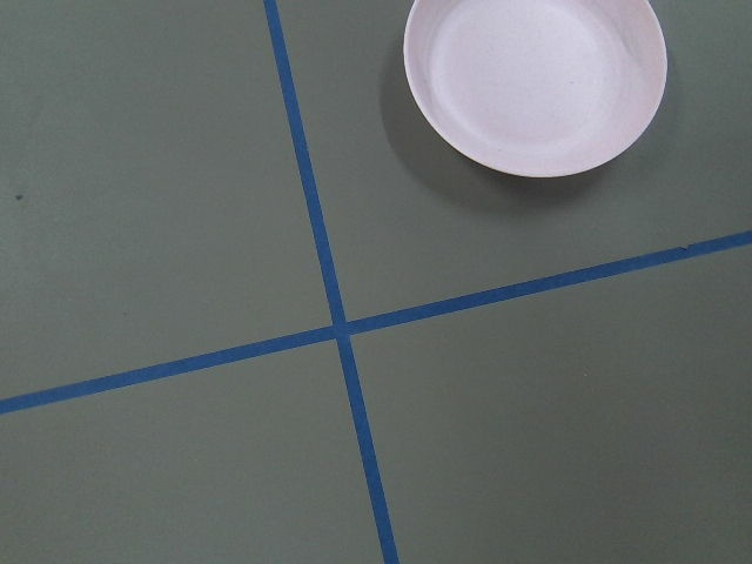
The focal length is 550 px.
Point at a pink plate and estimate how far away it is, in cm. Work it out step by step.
Position in the image: (536, 87)
Edges: (411, 88), (663, 88)
Apparent size = 663 - 411 = 252 px
Physical size ≈ 18.9 cm
Distance = focal length · physical size / apparent size = 550 · 18.9 / 252 = 41.2 cm
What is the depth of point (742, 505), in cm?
38.9
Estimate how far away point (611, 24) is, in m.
0.43
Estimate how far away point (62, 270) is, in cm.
40.9
